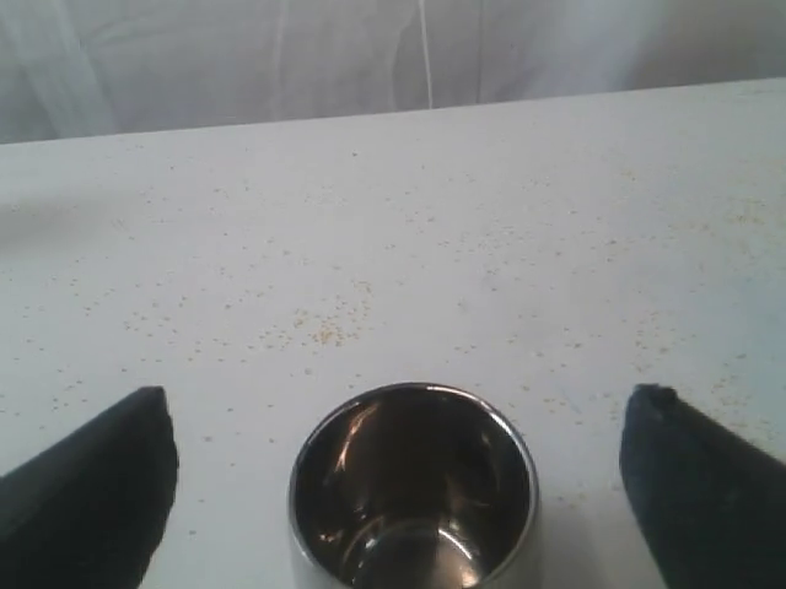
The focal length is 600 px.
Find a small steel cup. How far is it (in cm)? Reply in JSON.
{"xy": [413, 484], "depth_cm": 20.4}
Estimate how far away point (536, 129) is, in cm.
50.5
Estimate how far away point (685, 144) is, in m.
0.461
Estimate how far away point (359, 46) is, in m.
0.592
